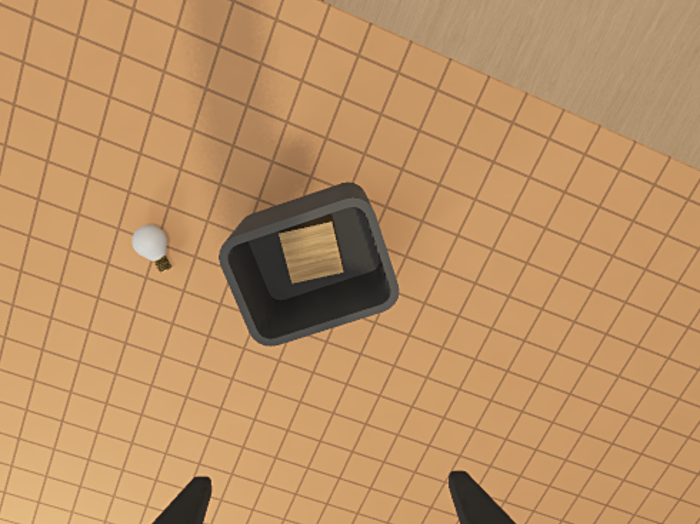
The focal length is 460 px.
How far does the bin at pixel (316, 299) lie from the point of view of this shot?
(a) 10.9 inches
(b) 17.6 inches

b

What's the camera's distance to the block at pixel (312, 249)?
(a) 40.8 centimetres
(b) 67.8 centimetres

a

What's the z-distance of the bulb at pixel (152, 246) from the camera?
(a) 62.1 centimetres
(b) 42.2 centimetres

b

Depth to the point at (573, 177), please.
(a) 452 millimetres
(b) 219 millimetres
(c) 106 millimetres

a

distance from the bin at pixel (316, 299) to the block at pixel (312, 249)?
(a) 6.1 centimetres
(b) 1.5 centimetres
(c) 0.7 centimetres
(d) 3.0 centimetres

a

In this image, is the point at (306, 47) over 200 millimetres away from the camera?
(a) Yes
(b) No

a

